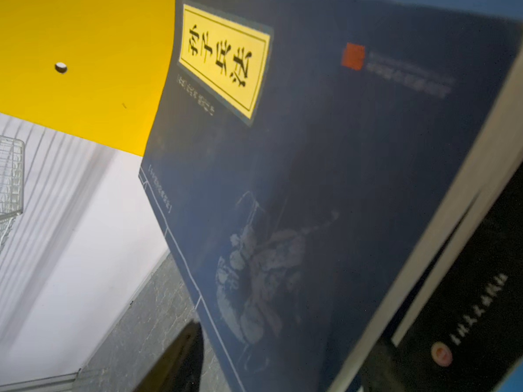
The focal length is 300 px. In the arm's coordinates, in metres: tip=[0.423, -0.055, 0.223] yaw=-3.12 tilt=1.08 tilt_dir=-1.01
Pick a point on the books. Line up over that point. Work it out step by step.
Books: at (311, 191)
Where the gripper would land: (291, 337)
Error right in the image: about 0.019 m
Error up in the image: about 0.042 m
Image right, in the arm's axes = (cos(yaw), sin(yaw)) = (cos(-3.12), sin(-3.12)) = (-1.000, -0.022)
Image up, in the arm's axes = (-sin(yaw), cos(yaw)) = (0.022, -1.000)
Move = error right * image right + error up * image up = 0.019 * (-1.000, -0.022) + 0.042 * (0.022, -1.000) = (-0.018, -0.042) m
Target = tip + move = (0.423, -0.055) + (-0.018, -0.042) = (0.405, -0.097) m
Length of the move = sqrt((-0.018)^2 + (-0.042)^2) = 0.046 m
Lined up before moving (within 0.02 m)? 0.046 >= 0.02, so no
